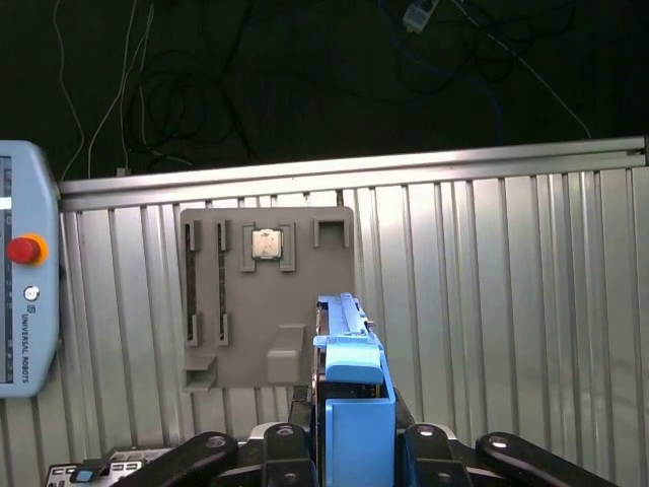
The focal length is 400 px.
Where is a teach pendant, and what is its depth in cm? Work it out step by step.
Position in the image: (20, 305)
Opposite edges: (29, 142), (29, 397)
Size in the image = 397 - 142 = 255 px
Physical size ≈ 29.3 cm
Distance = focal length * physical size / size in the image = 400 * 29.3 / 255 = 46.0 cm
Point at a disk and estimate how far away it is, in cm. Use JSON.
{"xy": [350, 350], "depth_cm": 12.5}
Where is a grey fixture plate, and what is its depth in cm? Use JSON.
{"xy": [266, 294], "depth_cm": 48.4}
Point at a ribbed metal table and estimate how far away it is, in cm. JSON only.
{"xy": [487, 305], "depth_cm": 49.8}
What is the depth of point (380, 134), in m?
1.331
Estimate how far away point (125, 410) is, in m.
0.497
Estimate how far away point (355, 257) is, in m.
0.495
